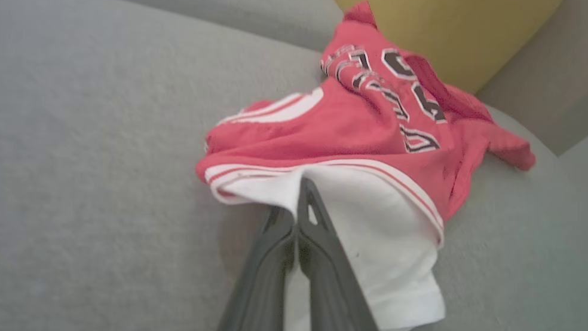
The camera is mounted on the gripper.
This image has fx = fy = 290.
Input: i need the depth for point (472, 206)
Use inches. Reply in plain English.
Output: Relative to the camera, point (472, 206) sits at a depth of 10.0in.
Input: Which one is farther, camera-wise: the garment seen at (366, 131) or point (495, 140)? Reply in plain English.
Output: Measured from the camera, the farther of the garment seen at (366, 131) and point (495, 140) is point (495, 140).
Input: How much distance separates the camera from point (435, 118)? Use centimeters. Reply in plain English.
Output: Along the camera's viewing axis, point (435, 118) is 25.3cm out.
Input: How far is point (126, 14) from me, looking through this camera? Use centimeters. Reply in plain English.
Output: The distance between the lens and point (126, 14) is 25.4cm.
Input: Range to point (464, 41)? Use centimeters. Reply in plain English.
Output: The depth of point (464, 41) is 55.9cm.
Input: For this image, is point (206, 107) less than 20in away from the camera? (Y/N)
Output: Y
